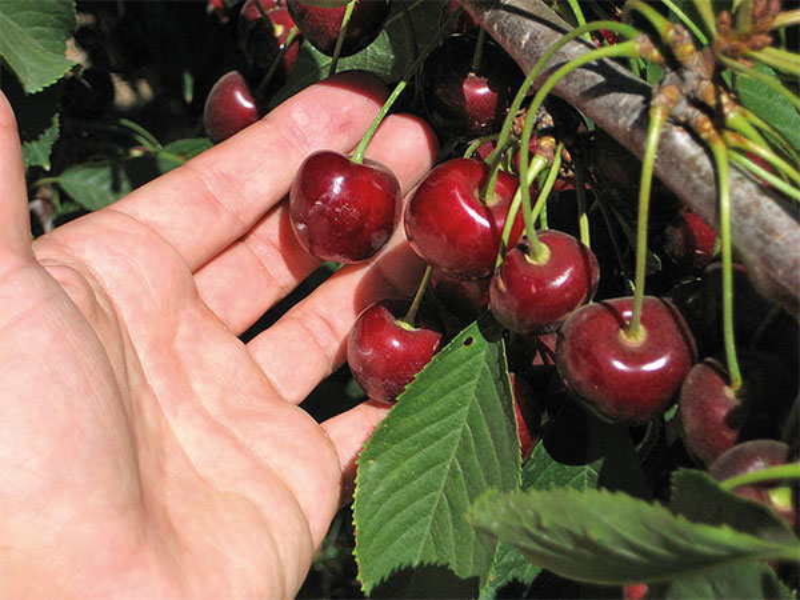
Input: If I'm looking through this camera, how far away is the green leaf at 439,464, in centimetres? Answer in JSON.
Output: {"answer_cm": 29.2}
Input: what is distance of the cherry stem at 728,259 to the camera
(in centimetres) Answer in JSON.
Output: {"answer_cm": 23.5}
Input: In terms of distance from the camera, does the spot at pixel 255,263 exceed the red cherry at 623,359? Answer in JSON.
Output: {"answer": true}
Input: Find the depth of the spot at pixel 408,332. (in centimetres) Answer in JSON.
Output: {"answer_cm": 31.4}
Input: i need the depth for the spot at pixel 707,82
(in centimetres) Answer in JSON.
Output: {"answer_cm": 24.2}
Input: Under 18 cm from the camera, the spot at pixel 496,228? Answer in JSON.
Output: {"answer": false}
